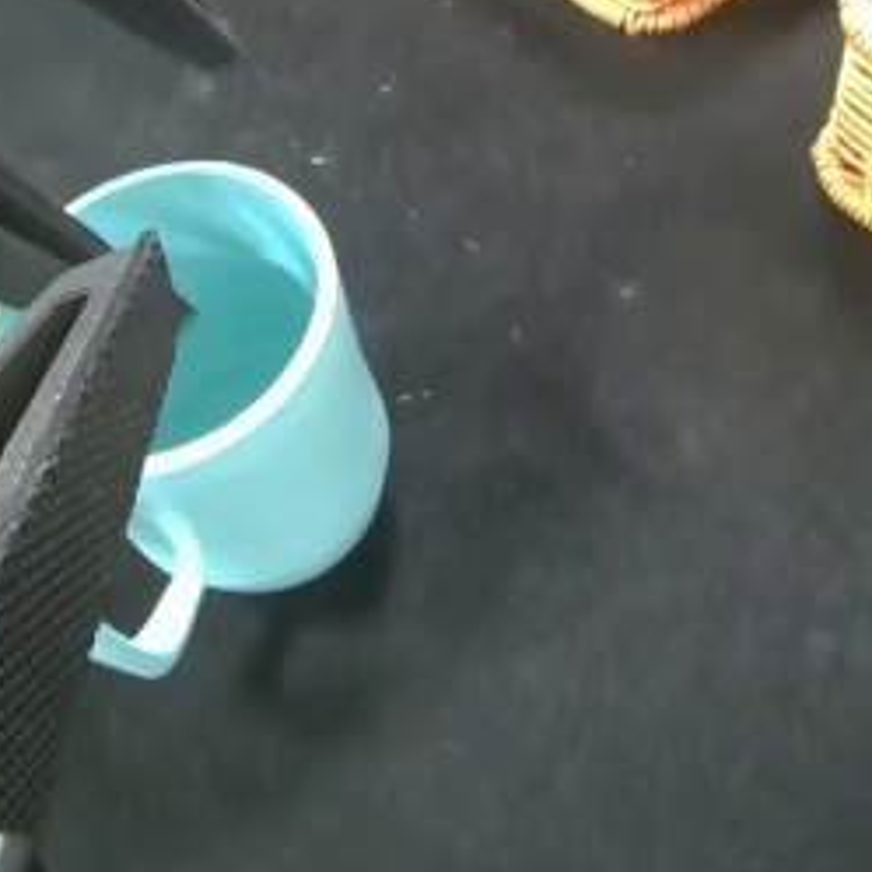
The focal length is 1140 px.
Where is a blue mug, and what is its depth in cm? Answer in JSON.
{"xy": [271, 450], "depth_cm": 24.1}
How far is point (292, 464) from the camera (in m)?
0.253
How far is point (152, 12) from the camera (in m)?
0.305
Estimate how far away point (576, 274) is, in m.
0.351
